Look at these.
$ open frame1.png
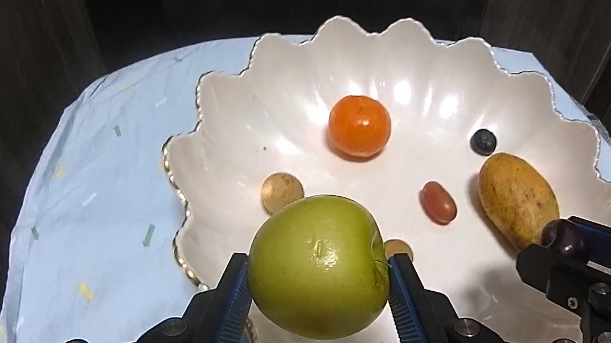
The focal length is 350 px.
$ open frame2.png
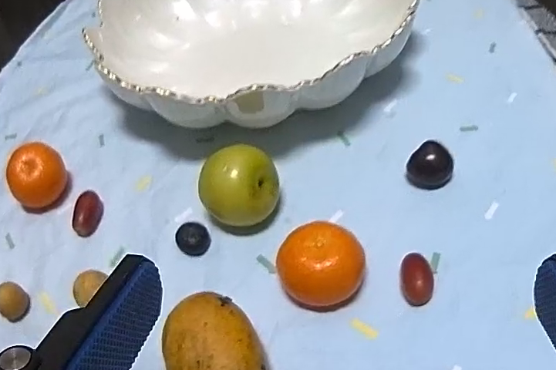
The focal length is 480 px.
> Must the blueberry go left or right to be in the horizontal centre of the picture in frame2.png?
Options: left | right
right
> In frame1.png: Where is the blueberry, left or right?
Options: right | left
right
